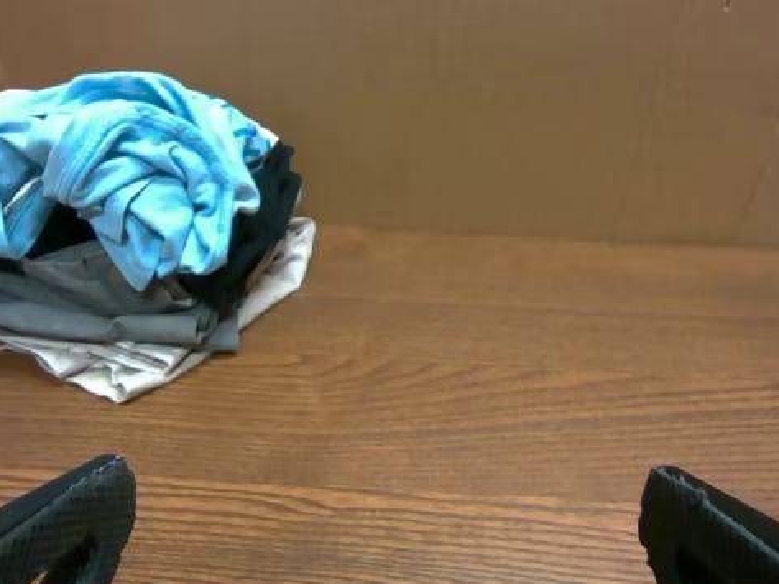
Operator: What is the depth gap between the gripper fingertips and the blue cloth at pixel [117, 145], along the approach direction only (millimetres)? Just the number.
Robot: 259
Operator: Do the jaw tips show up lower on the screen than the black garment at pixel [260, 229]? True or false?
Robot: True.
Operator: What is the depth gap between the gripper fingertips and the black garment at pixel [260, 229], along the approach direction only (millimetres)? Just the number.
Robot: 316
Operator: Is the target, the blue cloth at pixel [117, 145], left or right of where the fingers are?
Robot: left
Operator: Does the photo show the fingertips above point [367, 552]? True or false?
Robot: True.
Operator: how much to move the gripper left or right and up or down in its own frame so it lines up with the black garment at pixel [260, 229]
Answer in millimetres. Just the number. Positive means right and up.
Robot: (-99, -60)
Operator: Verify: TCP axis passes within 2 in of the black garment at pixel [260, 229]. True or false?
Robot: False.
